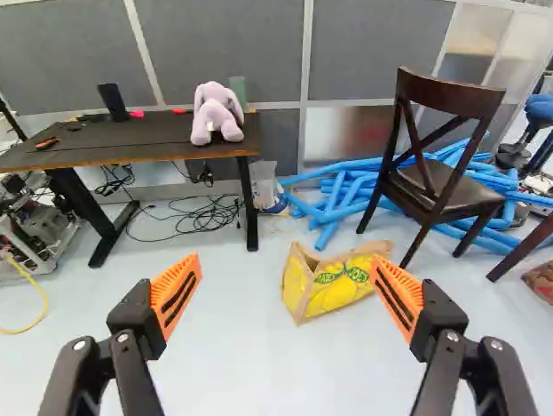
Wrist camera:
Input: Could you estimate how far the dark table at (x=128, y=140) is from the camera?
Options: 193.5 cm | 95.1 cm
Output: 95.1 cm
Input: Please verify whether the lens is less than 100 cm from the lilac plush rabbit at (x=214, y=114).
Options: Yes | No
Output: Yes
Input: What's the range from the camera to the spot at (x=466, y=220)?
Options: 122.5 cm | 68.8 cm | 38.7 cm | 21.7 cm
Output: 122.5 cm
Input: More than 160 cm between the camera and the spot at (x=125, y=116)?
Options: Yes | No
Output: No
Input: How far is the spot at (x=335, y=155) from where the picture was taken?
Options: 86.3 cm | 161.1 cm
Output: 161.1 cm
